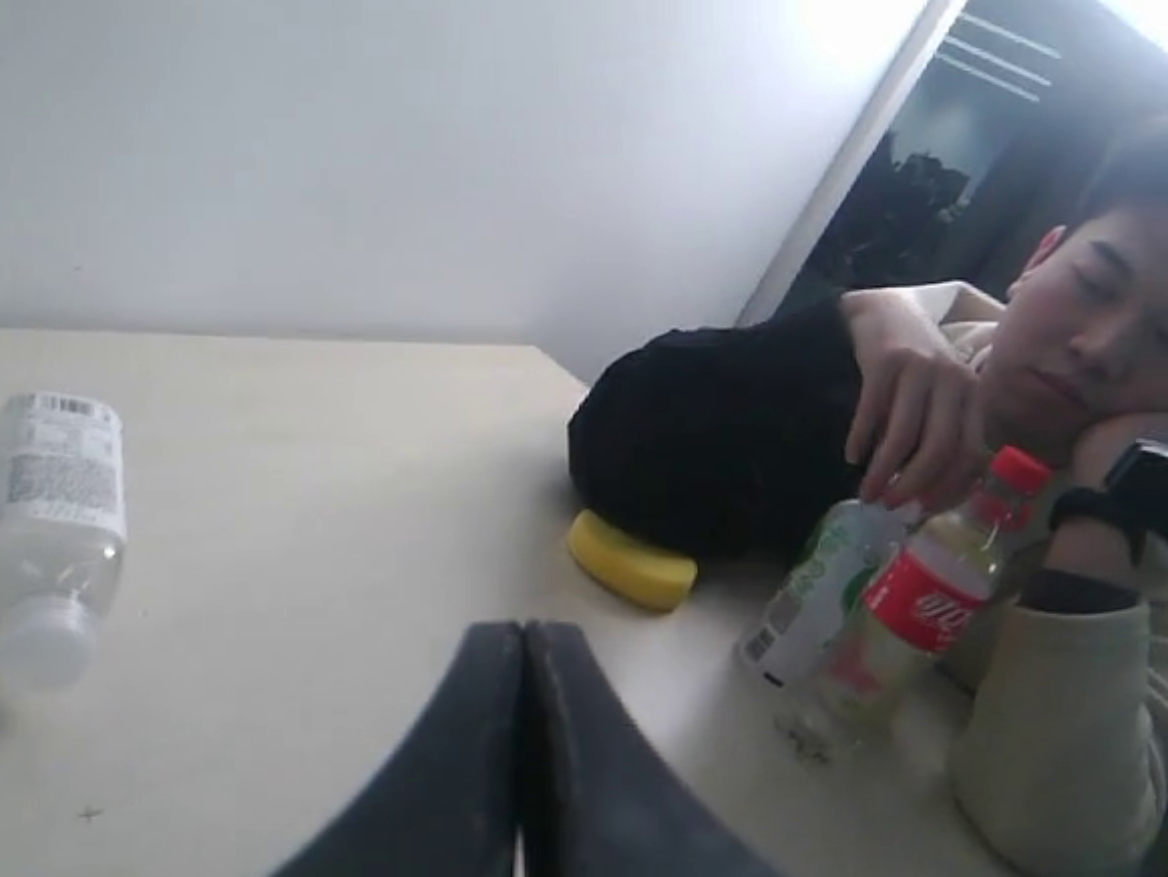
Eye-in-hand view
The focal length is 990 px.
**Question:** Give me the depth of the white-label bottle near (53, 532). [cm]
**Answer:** about 45.0 cm

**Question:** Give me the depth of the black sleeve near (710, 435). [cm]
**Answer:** about 73.7 cm

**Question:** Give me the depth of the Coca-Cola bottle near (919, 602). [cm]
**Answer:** about 62.6 cm

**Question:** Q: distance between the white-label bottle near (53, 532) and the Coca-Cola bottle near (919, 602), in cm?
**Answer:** about 49.8 cm

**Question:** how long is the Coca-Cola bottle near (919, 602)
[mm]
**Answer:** about 248 mm

